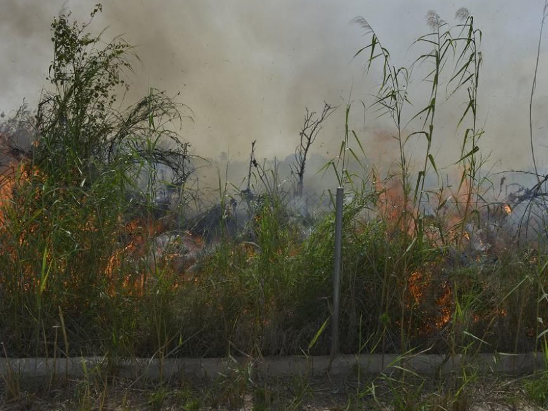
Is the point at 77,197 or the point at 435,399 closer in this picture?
the point at 435,399

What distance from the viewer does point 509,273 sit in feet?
11.8

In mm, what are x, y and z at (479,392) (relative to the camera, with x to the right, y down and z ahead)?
(1012, 922, 3076)

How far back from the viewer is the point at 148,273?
3.42m

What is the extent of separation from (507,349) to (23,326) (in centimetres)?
266

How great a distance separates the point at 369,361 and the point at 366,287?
415 mm

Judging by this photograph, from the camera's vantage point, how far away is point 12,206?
3540 mm

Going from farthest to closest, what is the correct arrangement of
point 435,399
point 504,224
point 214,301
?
point 504,224
point 214,301
point 435,399

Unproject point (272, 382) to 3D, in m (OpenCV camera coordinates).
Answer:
(-0.01, 0.89, 3.16)

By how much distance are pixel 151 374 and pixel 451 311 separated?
1.64 meters

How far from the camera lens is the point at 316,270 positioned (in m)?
3.44

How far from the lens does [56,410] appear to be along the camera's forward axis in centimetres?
292

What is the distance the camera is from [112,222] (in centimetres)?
344

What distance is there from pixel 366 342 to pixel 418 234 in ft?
2.06

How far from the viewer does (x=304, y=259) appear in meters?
3.43

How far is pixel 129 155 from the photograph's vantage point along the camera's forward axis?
11.6ft

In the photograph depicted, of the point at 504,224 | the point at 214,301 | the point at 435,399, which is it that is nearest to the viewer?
the point at 435,399

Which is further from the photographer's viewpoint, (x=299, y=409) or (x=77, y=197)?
(x=77, y=197)

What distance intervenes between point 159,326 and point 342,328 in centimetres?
99

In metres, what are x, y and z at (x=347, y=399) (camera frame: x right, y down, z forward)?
(0.35, 0.94, 3.03)

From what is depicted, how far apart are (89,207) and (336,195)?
134 centimetres

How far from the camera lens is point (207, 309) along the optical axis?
3.37 meters

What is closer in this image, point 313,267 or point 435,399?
point 435,399
